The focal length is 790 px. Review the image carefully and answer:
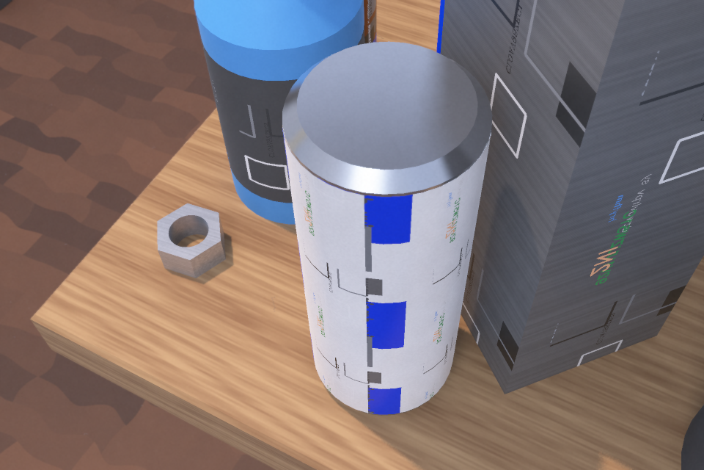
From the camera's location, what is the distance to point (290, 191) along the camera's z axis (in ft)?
1.063

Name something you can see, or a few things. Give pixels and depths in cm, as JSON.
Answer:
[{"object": "nut", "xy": [184, 228], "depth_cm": 33.5}]

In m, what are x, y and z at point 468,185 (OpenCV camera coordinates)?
(0.029, -0.012, 0.194)

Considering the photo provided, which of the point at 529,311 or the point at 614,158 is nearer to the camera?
the point at 614,158

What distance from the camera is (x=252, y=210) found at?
0.346 m

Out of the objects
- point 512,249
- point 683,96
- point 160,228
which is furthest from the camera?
point 160,228

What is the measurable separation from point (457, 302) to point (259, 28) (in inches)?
4.38

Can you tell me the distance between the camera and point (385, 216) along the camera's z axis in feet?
0.624

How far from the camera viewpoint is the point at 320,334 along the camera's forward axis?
0.259m

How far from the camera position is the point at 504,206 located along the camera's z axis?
0.780 ft

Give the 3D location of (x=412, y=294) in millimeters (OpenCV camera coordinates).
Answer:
(17, 16, 220)

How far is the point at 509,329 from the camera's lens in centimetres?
26.6

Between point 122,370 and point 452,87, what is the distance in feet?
0.603

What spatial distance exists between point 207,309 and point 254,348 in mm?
27

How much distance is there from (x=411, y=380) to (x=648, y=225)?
0.092 m

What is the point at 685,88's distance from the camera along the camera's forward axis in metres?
0.182

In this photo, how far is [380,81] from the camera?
200 mm

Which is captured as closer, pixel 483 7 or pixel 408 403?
pixel 483 7
